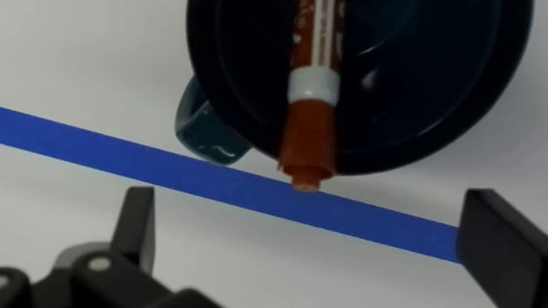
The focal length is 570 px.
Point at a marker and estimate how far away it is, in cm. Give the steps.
Pixel: (315, 57)
Edge pixels: (291, 53), (340, 55)
Span in the image = √((340 - 291)² + (55 - 53)²) = 49 px
True span ≈ 1.7 cm
Distance from the camera = focal length × true span / span in the image = 570 × 1.7 / 49 = 19.8 cm
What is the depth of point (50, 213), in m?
0.341
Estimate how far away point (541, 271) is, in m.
0.124
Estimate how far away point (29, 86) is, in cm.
29.9
